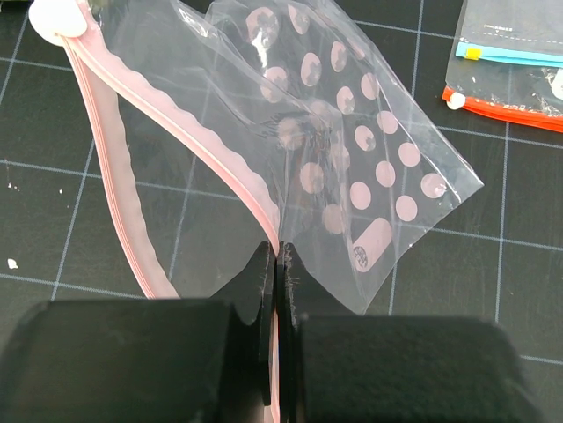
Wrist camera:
Where along the depth axis is the zip-top bag located at column 352, row 167, counting from the camera? Measure in inches. Just the number.
13.9
What's the range from the camera to pixel column 91, row 199? Measure in inches. Just the number.
13.2
Guess how far pixel column 246, row 243 is from the lens. Measure in inches. Just the number.
13.1
what depth is pixel column 432, row 190 at
Measure in inches. Just the number.
13.8
Which sits in front relative to the camera, pixel column 259, row 298 or pixel column 187, row 227?
pixel column 259, row 298
